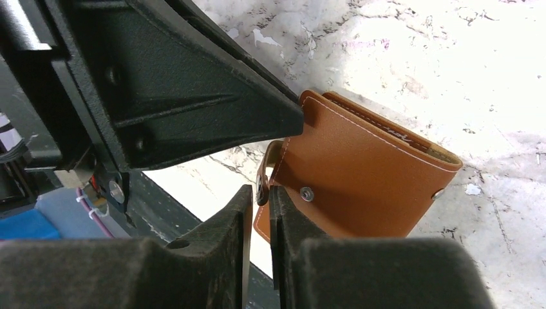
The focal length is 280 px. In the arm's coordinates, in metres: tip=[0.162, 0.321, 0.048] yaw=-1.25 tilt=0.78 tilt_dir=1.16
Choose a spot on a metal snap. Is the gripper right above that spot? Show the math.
Metal snap: at (306, 192)
Where the gripper would land: (277, 180)
Error right in the image ≈ 0.018 m
Error up in the image ≈ -0.003 m
Image right, in the arm's axes = (cos(yaw), sin(yaw)) = (cos(-1.25), sin(-1.25)) = (0.315, -0.949)
Image up, in the arm's axes = (-sin(yaw), cos(yaw)) = (0.949, 0.315)
Move = error right × image right + error up × image up = 0.018 × (0.315, -0.949) + (-0.003) × (0.949, 0.315) = (0.003, -0.018) m
Goal = tip + move = (0.162, 0.321) + (0.003, -0.018) = (0.165, 0.303) m
Length of the move = √(0.003² + (-0.018)²) = 0.018 m
Lined up (within 0.02 m)? 0.018 < 0.02, so yes
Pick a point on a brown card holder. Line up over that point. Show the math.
Brown card holder: at (362, 173)
Where the gripper would land: (277, 180)
Error right in the image ≈ 0.046 m
Error up in the image ≈ 0.016 m
Image right, in the arm's axes = (cos(yaw), sin(yaw)) = (cos(-1.25), sin(-1.25)) = (0.315, -0.949)
Image up, in the arm's axes = (-sin(yaw), cos(yaw)) = (0.949, 0.315)
Move = error right × image right + error up × image up = 0.046 × (0.315, -0.949) + 0.016 × (0.949, 0.315) = (0.030, -0.039) m
Goal = tip + move = (0.162, 0.321) + (0.030, -0.039) = (0.192, 0.282) m
Length of the move = √(0.030² + (-0.039)²) = 0.049 m
Lined up already (within 0.02 m)? 0.049 ≥ 0.02, so no
